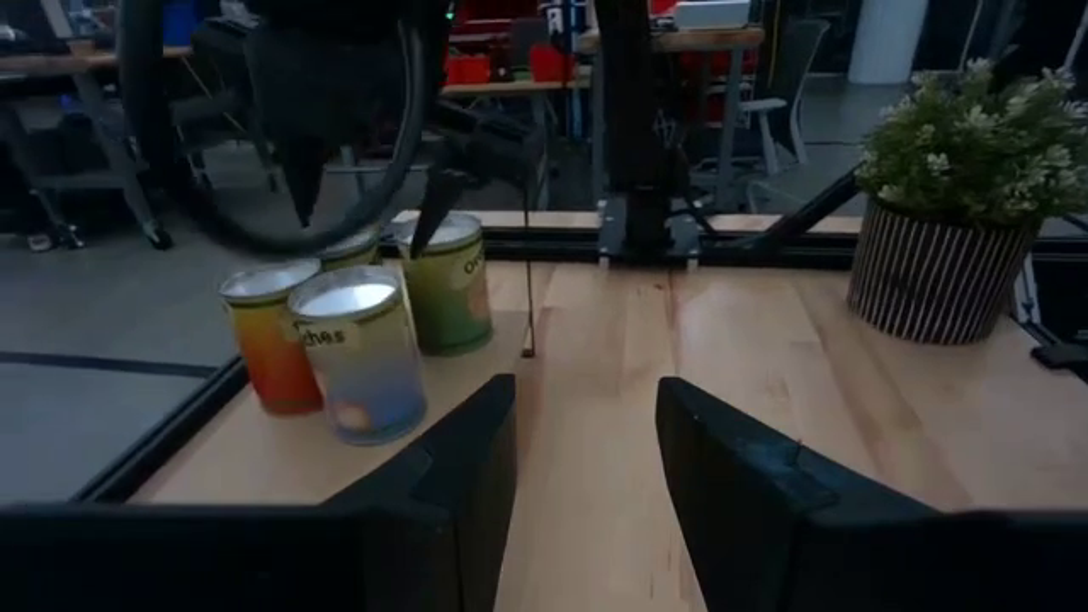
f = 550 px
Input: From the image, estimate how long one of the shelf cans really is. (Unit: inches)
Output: ~4.7 in
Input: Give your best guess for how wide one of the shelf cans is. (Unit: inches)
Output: ~2.6 in
